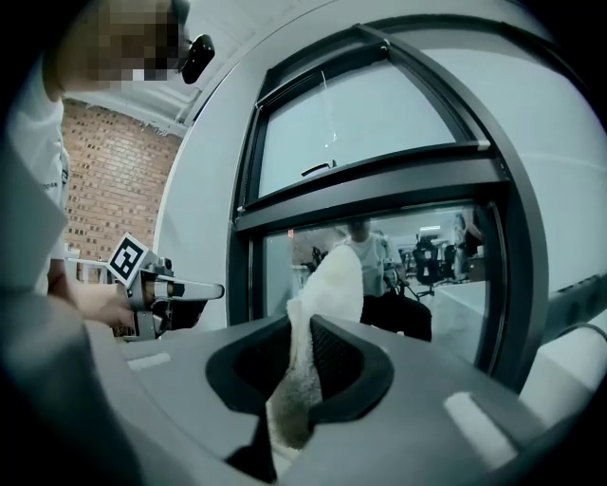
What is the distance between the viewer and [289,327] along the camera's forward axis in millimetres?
95

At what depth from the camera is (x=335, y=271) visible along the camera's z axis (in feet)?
0.435

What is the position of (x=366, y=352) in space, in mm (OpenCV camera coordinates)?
(28, 51, 53)

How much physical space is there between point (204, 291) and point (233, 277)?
44.5 centimetres

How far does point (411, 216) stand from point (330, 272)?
1.323ft

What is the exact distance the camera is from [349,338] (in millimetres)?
66

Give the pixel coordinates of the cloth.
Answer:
(322,305)

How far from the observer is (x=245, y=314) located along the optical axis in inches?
24.00

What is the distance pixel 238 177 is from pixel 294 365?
2.615ft

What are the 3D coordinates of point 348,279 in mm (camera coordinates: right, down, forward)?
(43, 37, 133)

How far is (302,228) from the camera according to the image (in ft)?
1.890

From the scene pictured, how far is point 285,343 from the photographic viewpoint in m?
0.089

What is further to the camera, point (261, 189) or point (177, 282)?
point (261, 189)

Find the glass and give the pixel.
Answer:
[379,276]

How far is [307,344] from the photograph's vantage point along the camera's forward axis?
9.6 centimetres

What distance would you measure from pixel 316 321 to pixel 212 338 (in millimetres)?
67

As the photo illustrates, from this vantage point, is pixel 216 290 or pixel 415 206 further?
pixel 415 206

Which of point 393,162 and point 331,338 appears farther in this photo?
point 393,162

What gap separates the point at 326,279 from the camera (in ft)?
0.427
